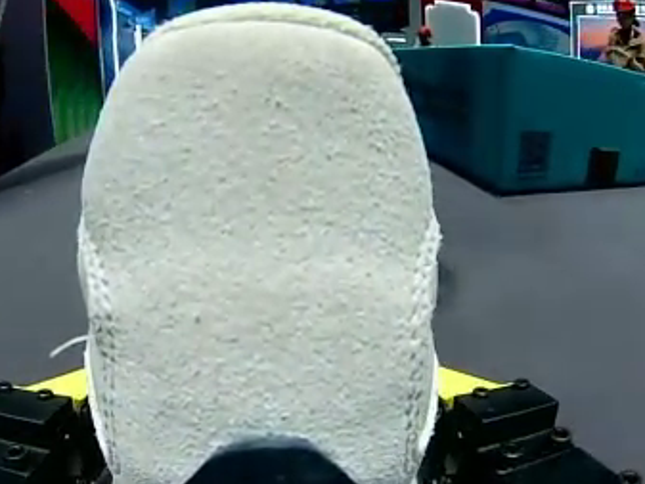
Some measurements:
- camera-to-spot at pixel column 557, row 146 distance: 35.4 centimetres
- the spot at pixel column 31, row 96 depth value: 323.1 centimetres
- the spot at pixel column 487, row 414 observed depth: 7.2 centimetres
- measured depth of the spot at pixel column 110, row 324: 6.3 centimetres
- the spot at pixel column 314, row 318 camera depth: 6.4 centimetres
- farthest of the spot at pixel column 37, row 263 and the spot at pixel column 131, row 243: the spot at pixel column 37, row 263
